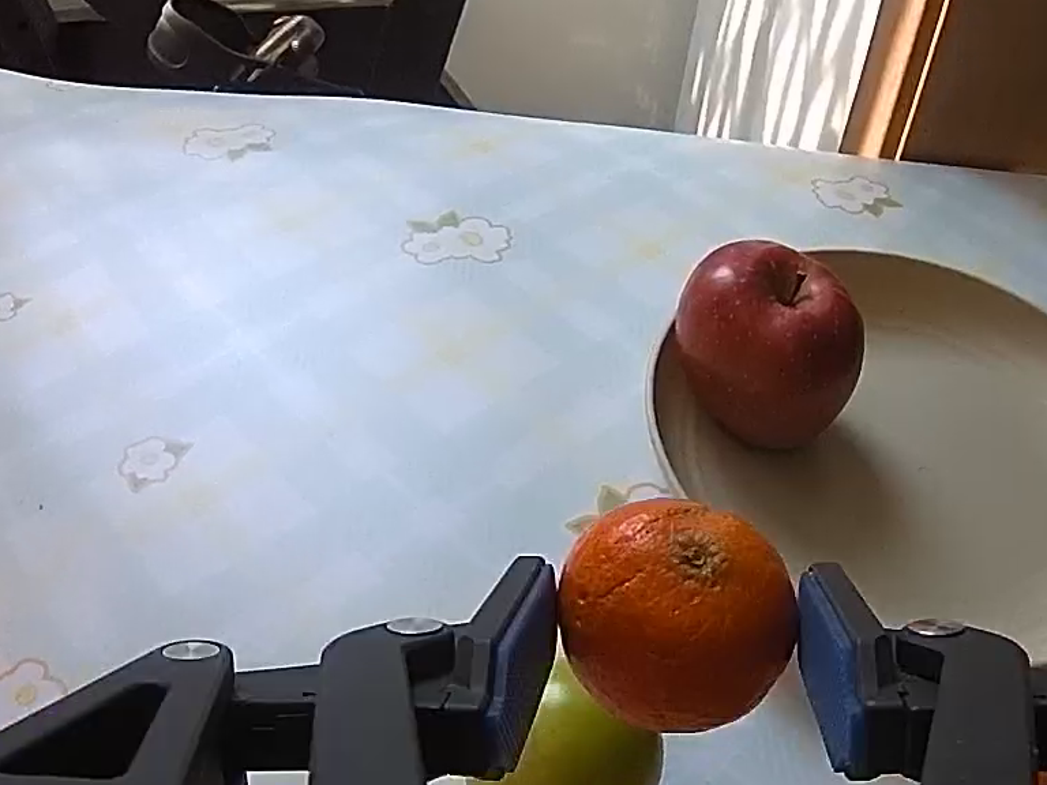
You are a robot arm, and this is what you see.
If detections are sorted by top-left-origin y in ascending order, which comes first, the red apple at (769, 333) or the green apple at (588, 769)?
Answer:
the red apple
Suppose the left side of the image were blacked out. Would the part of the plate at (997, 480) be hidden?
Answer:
no
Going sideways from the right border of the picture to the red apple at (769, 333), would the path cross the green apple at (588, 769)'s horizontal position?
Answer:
no
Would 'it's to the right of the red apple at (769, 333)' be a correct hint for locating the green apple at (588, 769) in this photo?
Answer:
no
